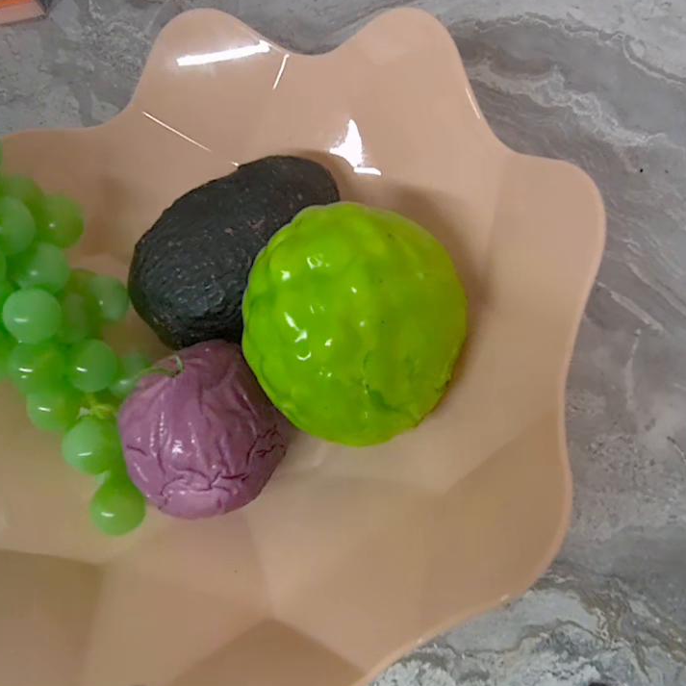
If motion from the bright green bumpy ball @ column 355, row 303's position to the purple ball @ column 201, row 419's position continued one more equal step, would it end up to the right or left of the purple ball @ column 201, row 419? left
If the bright green bumpy ball @ column 355, row 303 got shoved toward the purple ball @ column 201, row 419, would it move to the right from the camera's view? no
